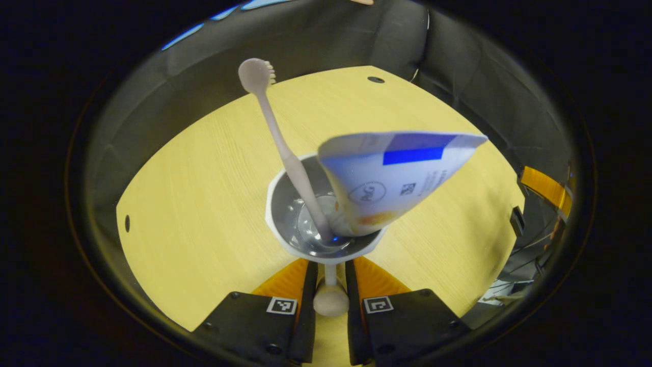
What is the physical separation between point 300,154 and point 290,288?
0.211 m

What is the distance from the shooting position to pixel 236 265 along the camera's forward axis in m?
0.174

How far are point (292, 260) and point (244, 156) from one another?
0.648 feet

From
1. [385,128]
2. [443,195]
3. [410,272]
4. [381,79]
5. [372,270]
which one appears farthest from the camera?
[381,79]

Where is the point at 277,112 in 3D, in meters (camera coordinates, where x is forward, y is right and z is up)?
(0.287, -0.099, 0.173)

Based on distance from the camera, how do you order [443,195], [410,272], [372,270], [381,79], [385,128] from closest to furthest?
[372,270], [410,272], [443,195], [385,128], [381,79]

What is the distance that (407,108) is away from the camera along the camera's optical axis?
0.317 m

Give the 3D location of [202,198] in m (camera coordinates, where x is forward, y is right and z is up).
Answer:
(0.210, -0.202, -0.019)

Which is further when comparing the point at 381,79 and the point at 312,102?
the point at 381,79

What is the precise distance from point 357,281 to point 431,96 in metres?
0.593

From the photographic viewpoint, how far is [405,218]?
0.210 metres

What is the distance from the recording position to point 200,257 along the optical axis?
0.565ft

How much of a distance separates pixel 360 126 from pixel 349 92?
0.452 feet

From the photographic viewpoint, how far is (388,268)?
180mm

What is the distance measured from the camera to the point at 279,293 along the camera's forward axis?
79 mm

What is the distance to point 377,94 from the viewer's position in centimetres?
33.2

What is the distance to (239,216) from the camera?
20.3cm

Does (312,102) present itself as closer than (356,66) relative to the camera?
Yes

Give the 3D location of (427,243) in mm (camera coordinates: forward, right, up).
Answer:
(194, 148, -94)

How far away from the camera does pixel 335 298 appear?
0.074 metres

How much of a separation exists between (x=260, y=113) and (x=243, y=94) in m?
0.160

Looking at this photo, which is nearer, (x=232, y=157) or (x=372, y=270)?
(x=372, y=270)

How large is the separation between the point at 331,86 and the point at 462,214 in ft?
1.410
